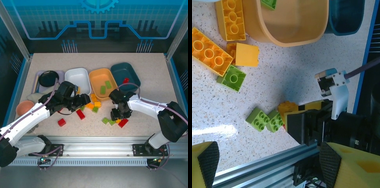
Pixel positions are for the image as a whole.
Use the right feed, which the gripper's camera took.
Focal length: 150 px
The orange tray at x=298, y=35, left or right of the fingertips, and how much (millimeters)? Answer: 55 mm to the right
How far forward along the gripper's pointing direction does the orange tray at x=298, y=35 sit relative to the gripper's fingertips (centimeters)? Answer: 24.8 cm
